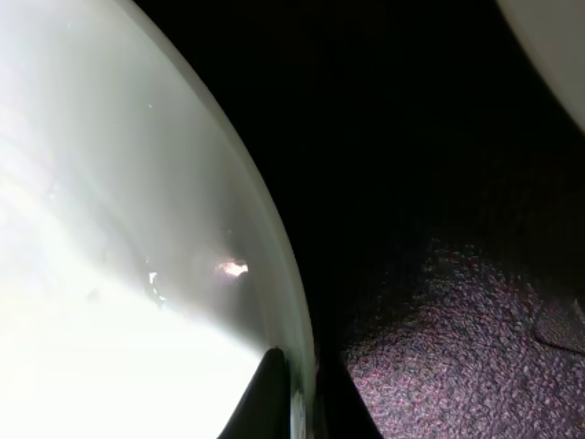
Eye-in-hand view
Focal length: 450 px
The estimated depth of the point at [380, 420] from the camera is 10.3 centimeters.
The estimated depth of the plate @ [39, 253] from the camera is 10.4 centimeters.
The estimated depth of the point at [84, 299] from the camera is 10.6 centimeters.
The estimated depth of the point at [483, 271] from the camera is 8.7 centimeters.
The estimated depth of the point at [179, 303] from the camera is 10.1 centimeters.
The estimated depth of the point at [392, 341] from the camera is 9.6 centimeters.
